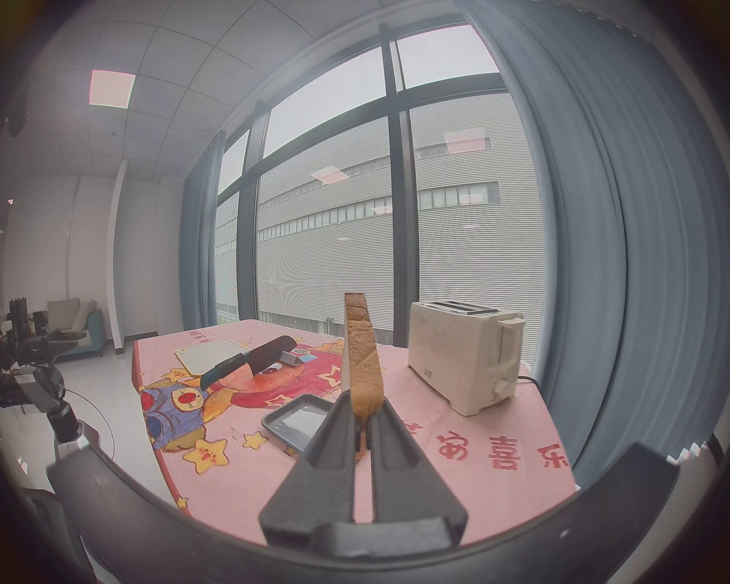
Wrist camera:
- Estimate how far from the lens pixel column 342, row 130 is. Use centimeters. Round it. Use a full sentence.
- From the lens, pixel column 342, row 130 is about 108 centimeters away.
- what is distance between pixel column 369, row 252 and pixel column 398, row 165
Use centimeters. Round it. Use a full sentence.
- Measured in 3D, the distance from pixel column 369, row 252 to pixel column 398, row 165 is 46 centimeters.
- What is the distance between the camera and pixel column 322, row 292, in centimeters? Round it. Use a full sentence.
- Along the camera's viewing axis, pixel column 322, row 292 is 124 centimeters out.
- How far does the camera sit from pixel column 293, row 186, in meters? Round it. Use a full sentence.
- The distance from the camera to pixel column 293, row 186 is 1.34 meters.
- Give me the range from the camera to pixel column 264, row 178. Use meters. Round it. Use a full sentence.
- The depth of pixel column 264, row 178 is 1.56 meters.
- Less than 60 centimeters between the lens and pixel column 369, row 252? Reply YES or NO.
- NO
